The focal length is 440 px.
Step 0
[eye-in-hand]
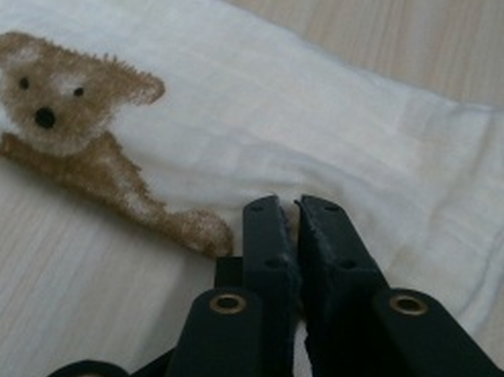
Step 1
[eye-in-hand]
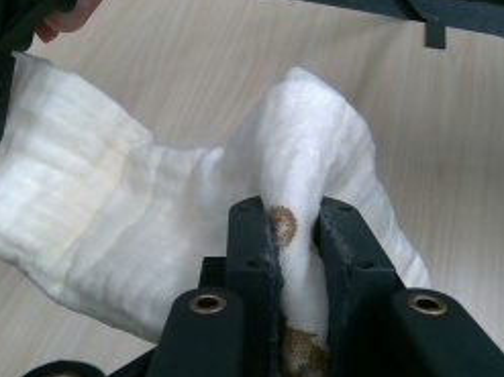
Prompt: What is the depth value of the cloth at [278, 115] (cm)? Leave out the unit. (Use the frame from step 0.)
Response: 12.3

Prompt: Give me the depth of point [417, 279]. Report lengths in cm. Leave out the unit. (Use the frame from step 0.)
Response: 10.1

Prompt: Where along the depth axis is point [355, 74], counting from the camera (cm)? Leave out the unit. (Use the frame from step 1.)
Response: 43.9

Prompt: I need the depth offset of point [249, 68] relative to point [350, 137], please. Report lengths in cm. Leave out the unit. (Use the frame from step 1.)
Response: 32.5

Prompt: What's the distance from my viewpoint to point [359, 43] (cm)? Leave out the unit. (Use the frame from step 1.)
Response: 46.5

